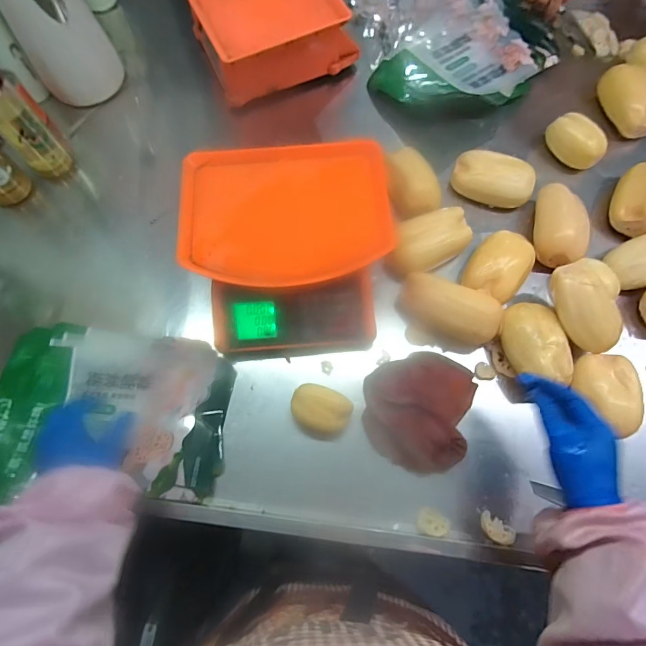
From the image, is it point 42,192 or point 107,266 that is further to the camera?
point 107,266

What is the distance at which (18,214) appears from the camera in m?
0.728

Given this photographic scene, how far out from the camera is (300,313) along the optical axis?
0.565 meters

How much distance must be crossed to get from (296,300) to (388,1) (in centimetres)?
70.1

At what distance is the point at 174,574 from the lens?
2.271 feet

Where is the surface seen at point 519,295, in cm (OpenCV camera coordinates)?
(32.4, -4.6, 65.2)

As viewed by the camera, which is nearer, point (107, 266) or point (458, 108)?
point (458, 108)

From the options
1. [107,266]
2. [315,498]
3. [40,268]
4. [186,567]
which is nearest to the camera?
[315,498]

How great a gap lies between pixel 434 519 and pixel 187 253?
0.480 meters

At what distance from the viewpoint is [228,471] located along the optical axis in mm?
540

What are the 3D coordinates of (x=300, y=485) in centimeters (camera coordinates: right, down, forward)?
(-3.1, 22.4, 54.4)

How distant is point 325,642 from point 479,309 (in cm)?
42.6

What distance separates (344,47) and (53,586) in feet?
2.878

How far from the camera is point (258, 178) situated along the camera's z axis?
0.559 m

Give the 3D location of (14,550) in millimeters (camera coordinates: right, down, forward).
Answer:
(-261, 193, 334)

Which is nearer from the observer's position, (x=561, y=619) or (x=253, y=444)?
(x=561, y=619)

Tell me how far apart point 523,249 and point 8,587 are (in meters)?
0.692

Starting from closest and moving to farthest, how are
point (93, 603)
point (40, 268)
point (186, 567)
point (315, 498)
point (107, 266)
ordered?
point (93, 603) → point (315, 498) → point (186, 567) → point (40, 268) → point (107, 266)

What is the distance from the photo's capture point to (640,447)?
56.6 centimetres

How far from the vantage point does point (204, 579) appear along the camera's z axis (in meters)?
0.757

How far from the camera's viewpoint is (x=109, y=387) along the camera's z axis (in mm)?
581

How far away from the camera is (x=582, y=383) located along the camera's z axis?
536 millimetres

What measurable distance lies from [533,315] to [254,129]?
1.942 feet
